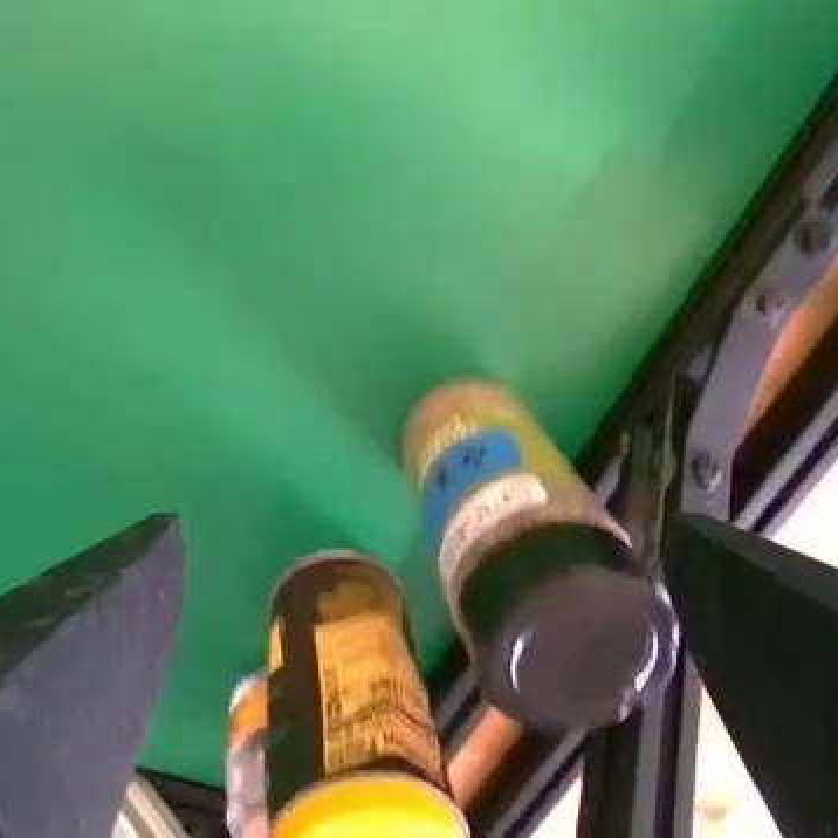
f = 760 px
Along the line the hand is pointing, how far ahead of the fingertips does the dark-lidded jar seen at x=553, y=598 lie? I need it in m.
0.048 meters.
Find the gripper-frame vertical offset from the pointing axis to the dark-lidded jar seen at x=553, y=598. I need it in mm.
Down 42 millimeters.
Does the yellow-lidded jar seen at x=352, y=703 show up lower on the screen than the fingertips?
Yes.
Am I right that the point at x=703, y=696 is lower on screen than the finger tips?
Yes.
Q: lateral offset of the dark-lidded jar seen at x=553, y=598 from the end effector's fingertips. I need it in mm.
Right 30 millimeters.
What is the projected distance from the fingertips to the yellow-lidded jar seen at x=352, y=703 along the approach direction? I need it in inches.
3.0 inches.
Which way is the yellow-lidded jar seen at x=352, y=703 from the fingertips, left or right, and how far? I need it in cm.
Left 1.6 centimeters.
